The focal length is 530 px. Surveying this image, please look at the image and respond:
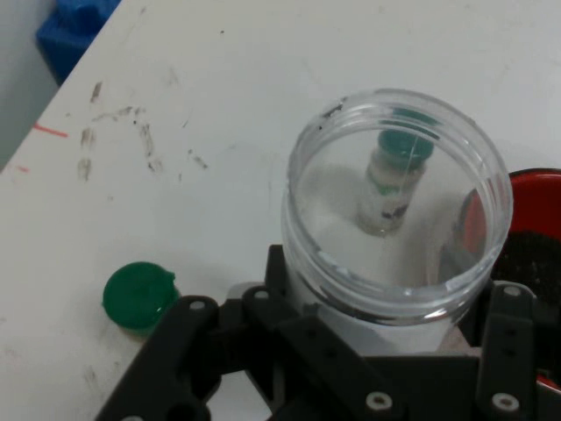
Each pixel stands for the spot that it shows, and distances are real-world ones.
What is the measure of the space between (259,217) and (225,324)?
0.271 m

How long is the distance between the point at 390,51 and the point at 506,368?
0.433m

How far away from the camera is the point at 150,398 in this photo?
4.13 inches

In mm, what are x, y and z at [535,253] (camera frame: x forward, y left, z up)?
(379, -180, -31)

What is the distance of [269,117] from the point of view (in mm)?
460

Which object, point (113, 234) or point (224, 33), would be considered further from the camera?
point (224, 33)

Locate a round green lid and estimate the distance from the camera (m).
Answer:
[138,296], 0.274 m

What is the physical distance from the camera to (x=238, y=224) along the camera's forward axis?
409 millimetres

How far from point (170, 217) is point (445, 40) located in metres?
0.308

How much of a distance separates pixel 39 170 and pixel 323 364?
39.0 centimetres

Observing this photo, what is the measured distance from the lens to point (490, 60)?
1.617 ft

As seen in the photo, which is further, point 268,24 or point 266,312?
point 268,24

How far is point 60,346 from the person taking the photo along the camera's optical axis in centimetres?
36.3

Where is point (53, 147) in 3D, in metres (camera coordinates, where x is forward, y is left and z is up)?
(0.443, 0.188, 0.051)

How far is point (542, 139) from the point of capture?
45.0cm

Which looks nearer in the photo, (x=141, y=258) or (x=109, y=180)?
(x=141, y=258)

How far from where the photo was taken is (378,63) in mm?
490

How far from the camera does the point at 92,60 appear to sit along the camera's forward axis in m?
0.490
